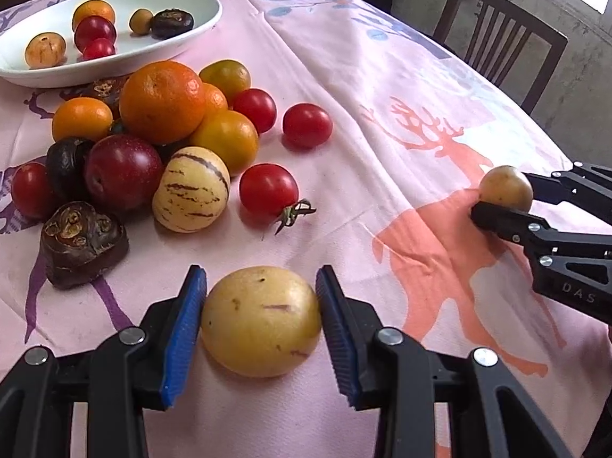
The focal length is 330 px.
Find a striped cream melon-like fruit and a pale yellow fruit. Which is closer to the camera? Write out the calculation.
Striped cream melon-like fruit: pixel (190, 188), depth ≈ 13.6 cm
Pale yellow fruit: pixel (261, 321), depth ≈ 9.6 cm
Comparison: 9.6 < 13.6
Closer: pale yellow fruit
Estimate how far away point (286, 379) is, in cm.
11.3
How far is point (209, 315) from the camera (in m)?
0.10
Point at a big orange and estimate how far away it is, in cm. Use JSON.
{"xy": [162, 101], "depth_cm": 14.7}
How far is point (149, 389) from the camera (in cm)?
6.0
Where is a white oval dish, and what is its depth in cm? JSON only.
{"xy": [179, 43], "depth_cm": 23.7}
